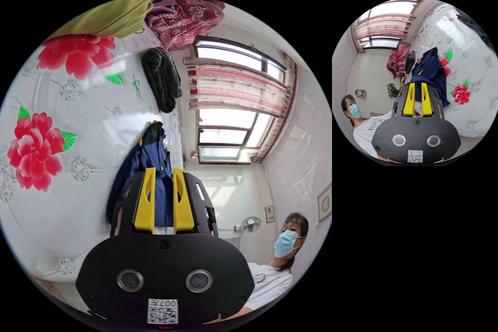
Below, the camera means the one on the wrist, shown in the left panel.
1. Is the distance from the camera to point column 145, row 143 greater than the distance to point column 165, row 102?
no
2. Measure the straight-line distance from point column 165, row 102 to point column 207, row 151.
8.6ft
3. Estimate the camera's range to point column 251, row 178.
7.2ft
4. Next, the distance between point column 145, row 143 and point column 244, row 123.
9.1ft
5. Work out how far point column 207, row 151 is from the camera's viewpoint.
9.2ft
